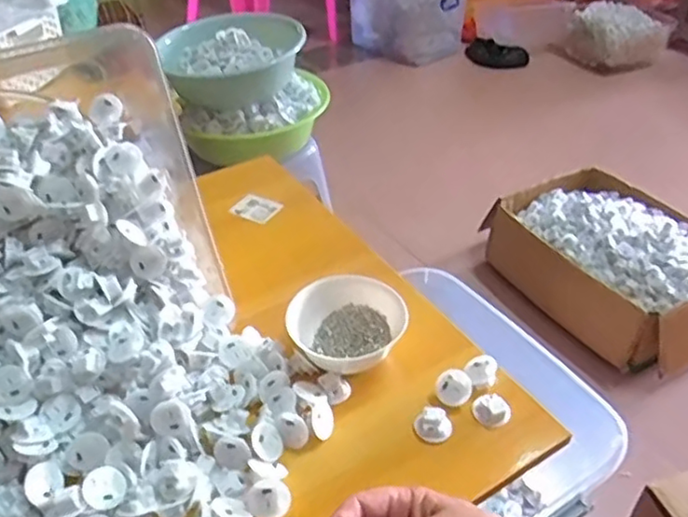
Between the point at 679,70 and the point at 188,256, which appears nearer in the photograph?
the point at 188,256

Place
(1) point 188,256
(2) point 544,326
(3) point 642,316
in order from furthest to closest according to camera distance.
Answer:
(2) point 544,326, (3) point 642,316, (1) point 188,256

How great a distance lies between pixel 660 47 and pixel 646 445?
1.348 meters

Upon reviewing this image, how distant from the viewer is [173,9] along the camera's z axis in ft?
8.824

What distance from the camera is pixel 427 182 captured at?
6.543 ft

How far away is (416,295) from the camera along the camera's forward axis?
69.7 cm

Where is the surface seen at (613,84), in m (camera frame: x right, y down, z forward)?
(0.850, -0.547, 2.002)

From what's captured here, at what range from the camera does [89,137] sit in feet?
1.989

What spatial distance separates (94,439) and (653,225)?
1.091 m

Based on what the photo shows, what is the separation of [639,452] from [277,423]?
2.604 feet

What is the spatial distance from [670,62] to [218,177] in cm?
165.5

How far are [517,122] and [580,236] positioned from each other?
0.960m

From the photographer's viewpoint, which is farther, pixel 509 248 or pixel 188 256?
pixel 509 248

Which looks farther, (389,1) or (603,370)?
(389,1)

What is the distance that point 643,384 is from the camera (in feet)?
3.781

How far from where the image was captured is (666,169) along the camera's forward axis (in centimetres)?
205.6

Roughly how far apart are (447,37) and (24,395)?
1887mm

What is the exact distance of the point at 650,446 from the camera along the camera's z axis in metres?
1.116

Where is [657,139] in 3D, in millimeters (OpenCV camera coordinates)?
(994, -376, 2014)

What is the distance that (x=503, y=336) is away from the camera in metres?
1.009

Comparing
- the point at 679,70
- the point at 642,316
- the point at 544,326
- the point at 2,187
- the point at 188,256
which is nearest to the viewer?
the point at 2,187

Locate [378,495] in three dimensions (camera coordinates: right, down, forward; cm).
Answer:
(2.3, 16.2, 43.6)

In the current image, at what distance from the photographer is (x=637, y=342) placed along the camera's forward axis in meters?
1.137
